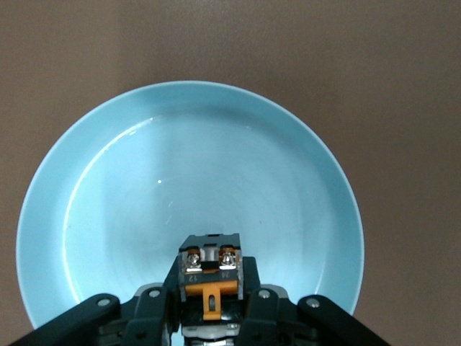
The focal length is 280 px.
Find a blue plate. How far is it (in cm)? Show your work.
Pixel: (175, 160)
Opposite edges: (23, 208), (352, 193)
Apparent size = √((352 − 23)² + (208 − 193)²) = 329 px
Real size ≈ 17.7 cm
Distance = focal length × real size / apparent size = 280 × 17.7 / 329 = 15.1 cm
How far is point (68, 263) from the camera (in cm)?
16.3
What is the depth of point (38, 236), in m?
0.157
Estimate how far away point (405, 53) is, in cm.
16.7
